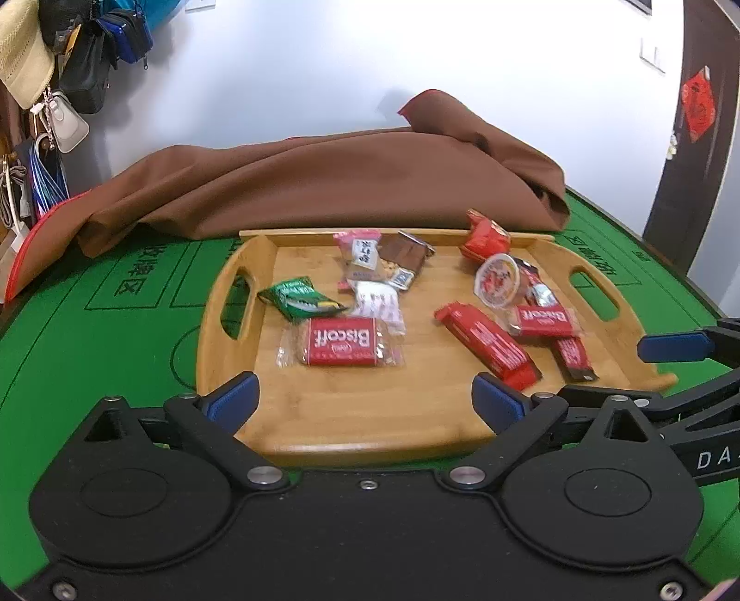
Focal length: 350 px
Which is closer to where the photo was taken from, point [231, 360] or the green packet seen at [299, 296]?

point [231, 360]

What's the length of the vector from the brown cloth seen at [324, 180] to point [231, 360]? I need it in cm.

28.8

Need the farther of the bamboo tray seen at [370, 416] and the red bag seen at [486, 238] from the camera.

red bag

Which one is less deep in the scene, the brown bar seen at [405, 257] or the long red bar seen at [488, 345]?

long red bar

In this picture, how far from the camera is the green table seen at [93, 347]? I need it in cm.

23.3

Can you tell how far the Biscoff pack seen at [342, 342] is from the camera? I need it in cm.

23.4

